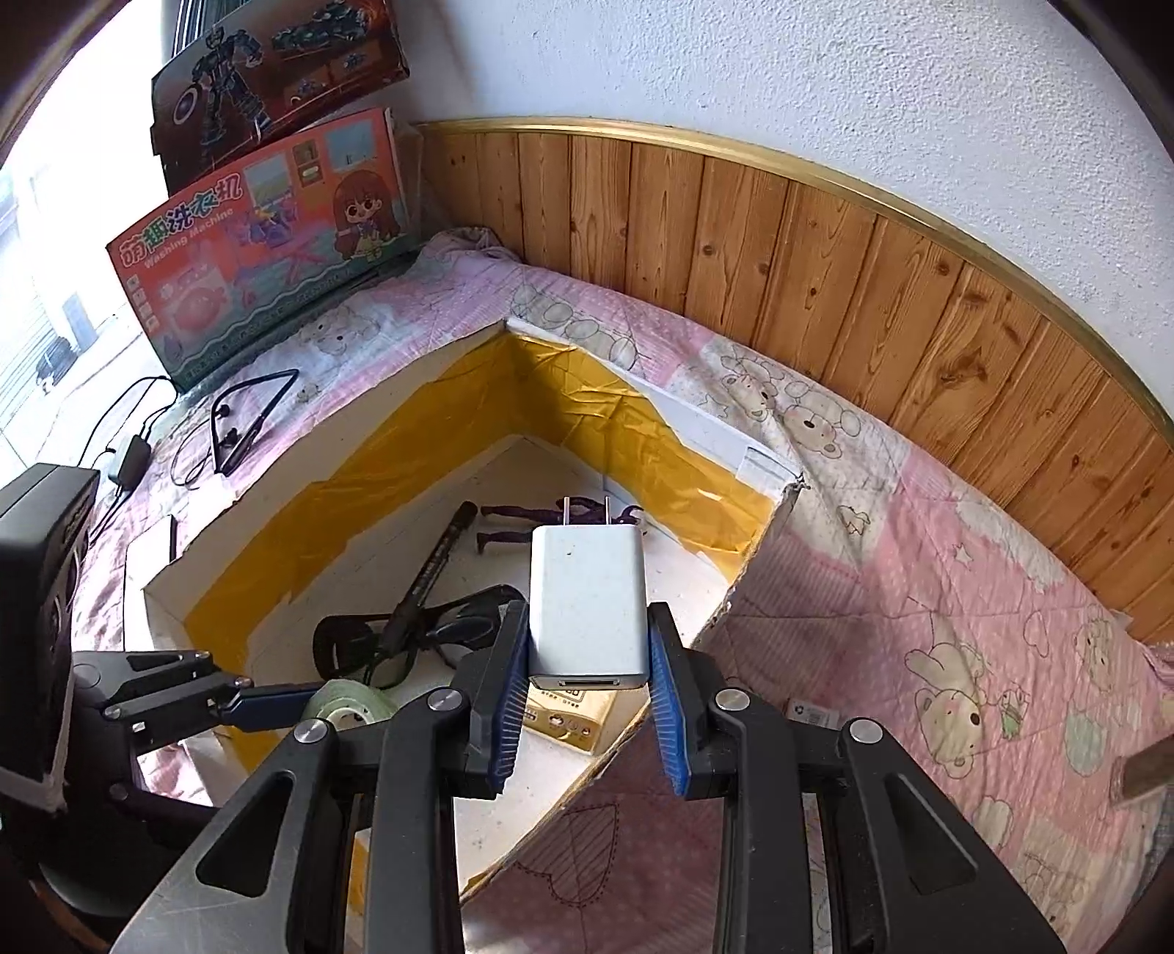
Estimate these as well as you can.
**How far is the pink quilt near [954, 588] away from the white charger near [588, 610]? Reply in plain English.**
They're about 37.2 centimetres apart.

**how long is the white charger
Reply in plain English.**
It comes to about 4.4 centimetres.

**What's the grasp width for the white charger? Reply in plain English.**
3.0 centimetres or so.

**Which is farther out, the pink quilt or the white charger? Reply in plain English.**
The pink quilt is farther.

